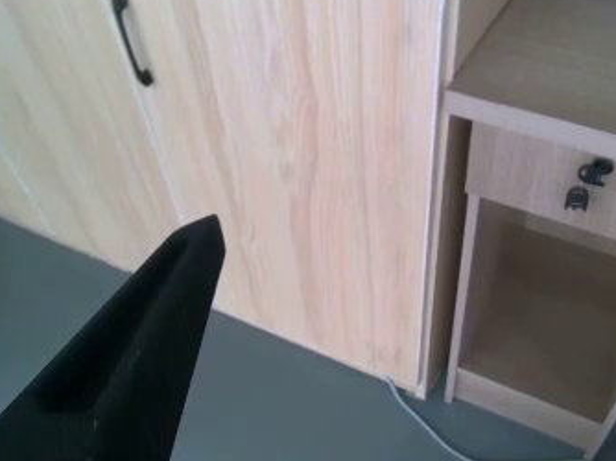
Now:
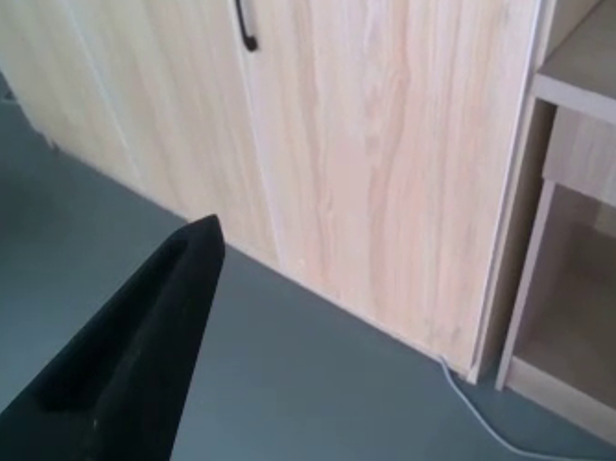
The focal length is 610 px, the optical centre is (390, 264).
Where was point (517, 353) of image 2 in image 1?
[462, 364]
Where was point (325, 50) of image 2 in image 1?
[225, 80]
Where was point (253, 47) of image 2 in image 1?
[148, 80]
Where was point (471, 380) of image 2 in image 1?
[419, 396]
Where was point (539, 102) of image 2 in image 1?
[453, 118]
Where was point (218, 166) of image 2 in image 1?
[129, 206]
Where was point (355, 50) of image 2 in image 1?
[256, 78]
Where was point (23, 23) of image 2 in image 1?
out of view
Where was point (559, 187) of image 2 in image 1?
[484, 201]
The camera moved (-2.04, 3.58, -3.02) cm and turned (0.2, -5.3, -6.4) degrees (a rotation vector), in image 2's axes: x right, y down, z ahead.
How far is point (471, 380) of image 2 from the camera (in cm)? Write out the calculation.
Match in image 1: (419, 396)
Lens distortion: small
Corrected for the turn = (419, 396) rotated by (-0.2, 5.3, 6.4) degrees = (461, 405)
Shift in y = 405 − 380 = 25 px
Pixels from centre = 405 − 264 = 141 px
Depth = (focal length × move down − pixels from centre × move ahead) / shift = (610 × 3.58 − 141 × (-3.02)) / 25 = (2183.8 − (-425.82)) / 25 = 2609.62 / 25 = 104.4 cm
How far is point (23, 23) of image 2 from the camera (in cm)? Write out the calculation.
Match in image 1: out of view, so can't triangulate
Estimated depth ≈ 114.8 cm
